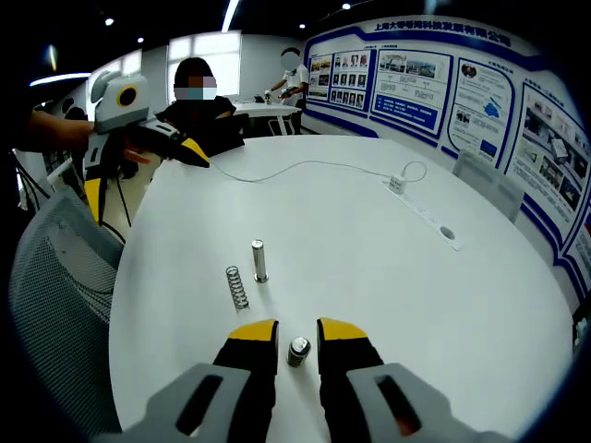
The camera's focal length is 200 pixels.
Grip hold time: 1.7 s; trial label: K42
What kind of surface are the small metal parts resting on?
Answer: They are on a large, smooth white tabletop.
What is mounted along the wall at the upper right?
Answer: Blue-and-white display panels with photos
Give me the depth of the bare pin near 259,261. Report lengths in millimetres.
Answer: 199 millimetres
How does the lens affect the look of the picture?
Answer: It is a wide fisheye view, with curved lines and dark corners.
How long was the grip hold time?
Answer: 1.7 s
